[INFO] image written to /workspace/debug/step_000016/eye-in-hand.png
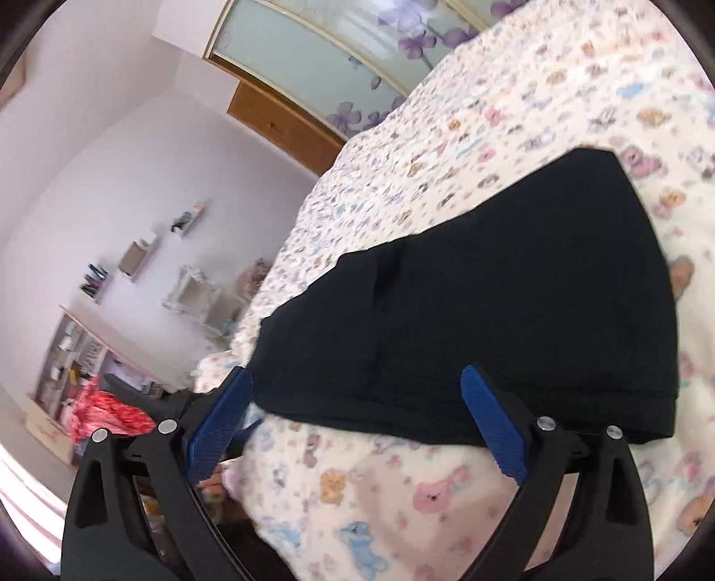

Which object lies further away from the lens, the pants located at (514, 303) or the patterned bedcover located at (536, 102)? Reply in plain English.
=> The patterned bedcover is further.
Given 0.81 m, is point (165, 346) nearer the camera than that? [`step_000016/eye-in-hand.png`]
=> No
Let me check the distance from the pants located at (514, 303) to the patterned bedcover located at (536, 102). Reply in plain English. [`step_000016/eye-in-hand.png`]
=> About 0.31 m.
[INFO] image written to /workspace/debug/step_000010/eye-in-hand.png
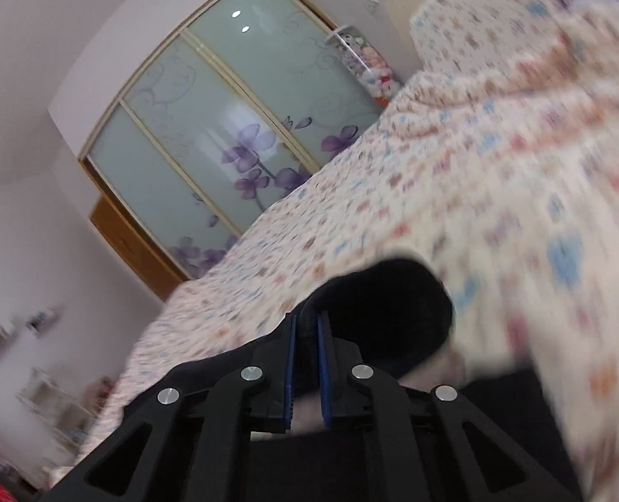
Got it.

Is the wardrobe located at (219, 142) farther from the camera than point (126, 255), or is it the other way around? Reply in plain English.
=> That's point (126, 255).
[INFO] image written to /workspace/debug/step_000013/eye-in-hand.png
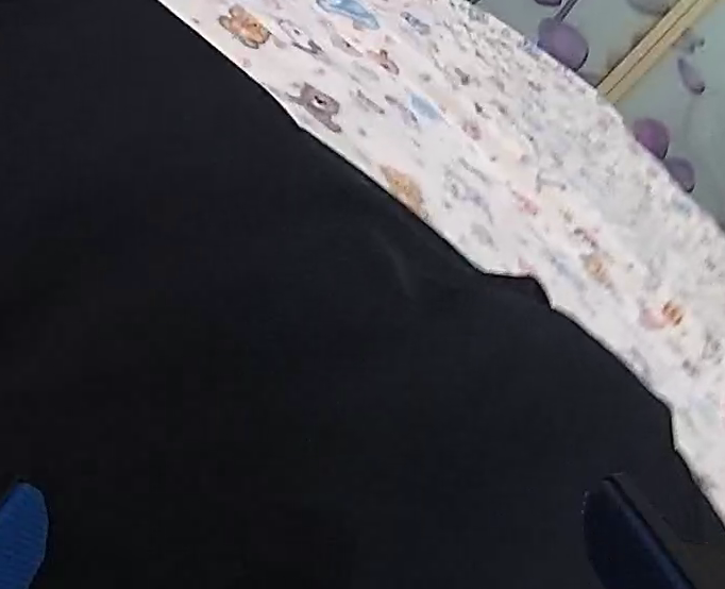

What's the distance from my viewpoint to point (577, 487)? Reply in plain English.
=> The camera is 0.19 m from point (577, 487).
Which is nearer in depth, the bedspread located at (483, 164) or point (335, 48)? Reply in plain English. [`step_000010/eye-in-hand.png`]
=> The bedspread located at (483, 164) is closer.
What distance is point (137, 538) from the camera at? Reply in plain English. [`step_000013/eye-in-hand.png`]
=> It's roughly 0.11 m from the lens.
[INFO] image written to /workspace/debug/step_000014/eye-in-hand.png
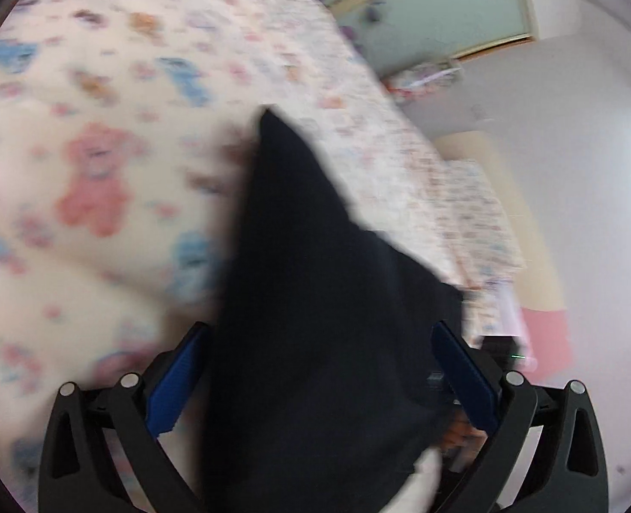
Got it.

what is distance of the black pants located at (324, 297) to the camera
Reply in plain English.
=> I'd say 0.13 m.
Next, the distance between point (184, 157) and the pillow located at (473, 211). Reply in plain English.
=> My estimate is 1.25 m.
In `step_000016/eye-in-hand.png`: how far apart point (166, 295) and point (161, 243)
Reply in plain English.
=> Roughly 0.50 m in a straight line.
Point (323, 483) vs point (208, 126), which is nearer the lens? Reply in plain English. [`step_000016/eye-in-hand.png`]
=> The nearer one is point (323, 483).
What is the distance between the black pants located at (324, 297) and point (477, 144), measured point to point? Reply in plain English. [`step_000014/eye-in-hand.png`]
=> It comes to 1.71 m.
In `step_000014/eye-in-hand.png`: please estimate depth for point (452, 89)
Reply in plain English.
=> It's roughly 1.59 m from the lens.
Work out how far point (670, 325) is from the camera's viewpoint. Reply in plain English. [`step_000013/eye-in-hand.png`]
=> Point (670, 325) sits about 0.52 m away.
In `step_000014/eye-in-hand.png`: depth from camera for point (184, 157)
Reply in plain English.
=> 0.12 m from the camera.
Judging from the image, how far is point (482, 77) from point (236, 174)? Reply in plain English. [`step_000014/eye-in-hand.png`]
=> Straight line: 2.35 m.
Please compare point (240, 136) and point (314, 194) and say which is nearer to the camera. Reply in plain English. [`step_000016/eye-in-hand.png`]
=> Point (314, 194) is in front.
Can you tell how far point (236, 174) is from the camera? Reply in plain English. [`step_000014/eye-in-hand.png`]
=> Roughly 0.15 m.
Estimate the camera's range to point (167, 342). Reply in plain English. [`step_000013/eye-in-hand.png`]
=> Estimated at 0.14 m.
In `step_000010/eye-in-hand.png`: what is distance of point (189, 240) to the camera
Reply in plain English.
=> About 2.37 m.
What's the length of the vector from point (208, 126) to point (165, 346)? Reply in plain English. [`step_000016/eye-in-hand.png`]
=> It comes to 2.61 m.
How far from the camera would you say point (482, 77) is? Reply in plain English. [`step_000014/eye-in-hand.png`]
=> Maybe 1.45 m.
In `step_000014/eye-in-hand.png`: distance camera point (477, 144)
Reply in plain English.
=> I'd say 1.31 m.
